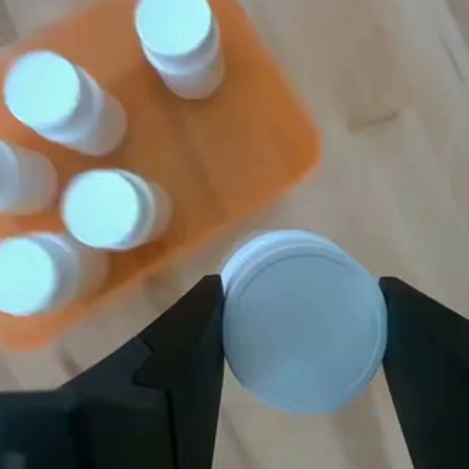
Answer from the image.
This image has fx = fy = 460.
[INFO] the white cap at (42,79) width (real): 3.5 cm
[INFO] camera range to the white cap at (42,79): 21.2 cm
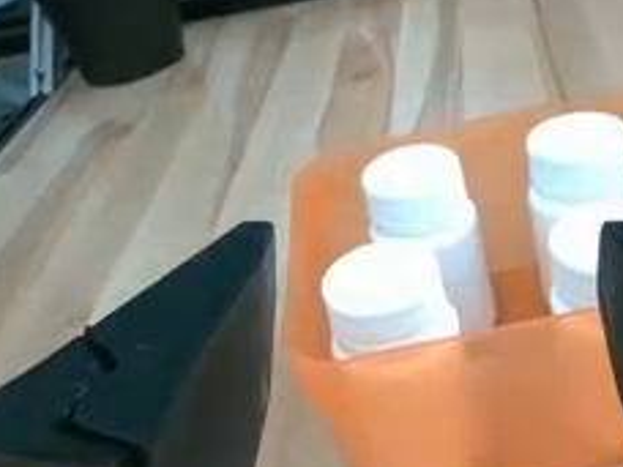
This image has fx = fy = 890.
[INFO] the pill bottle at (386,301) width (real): 3.4 cm
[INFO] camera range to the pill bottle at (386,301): 25.5 cm
